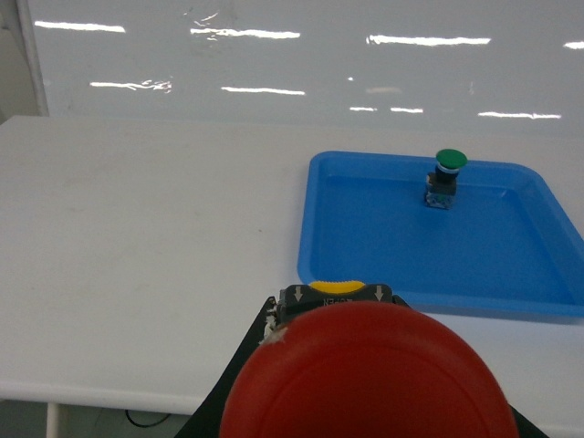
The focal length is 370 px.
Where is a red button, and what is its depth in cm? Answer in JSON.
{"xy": [365, 384], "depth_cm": 6.5}
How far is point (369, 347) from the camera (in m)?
0.072
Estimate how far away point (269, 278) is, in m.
0.416
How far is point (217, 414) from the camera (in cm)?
6.2
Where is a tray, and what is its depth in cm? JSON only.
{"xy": [365, 238], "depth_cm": 45.9}
